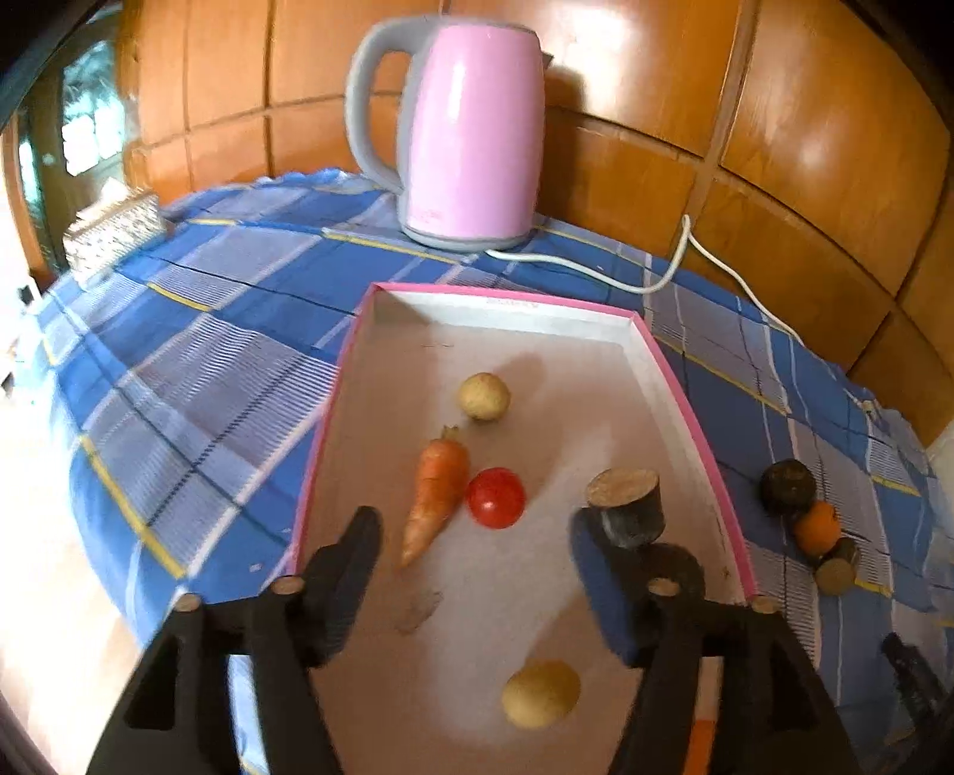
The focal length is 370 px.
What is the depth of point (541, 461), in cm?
18.3
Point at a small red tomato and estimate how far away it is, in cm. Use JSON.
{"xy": [495, 498], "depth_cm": 14.4}
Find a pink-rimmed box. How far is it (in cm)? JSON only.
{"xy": [680, 394], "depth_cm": 19.3}
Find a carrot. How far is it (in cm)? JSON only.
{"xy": [436, 495], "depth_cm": 14.8}
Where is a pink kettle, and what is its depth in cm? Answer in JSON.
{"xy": [465, 132], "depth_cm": 24.6}
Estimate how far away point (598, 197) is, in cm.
40.6
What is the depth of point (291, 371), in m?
0.210
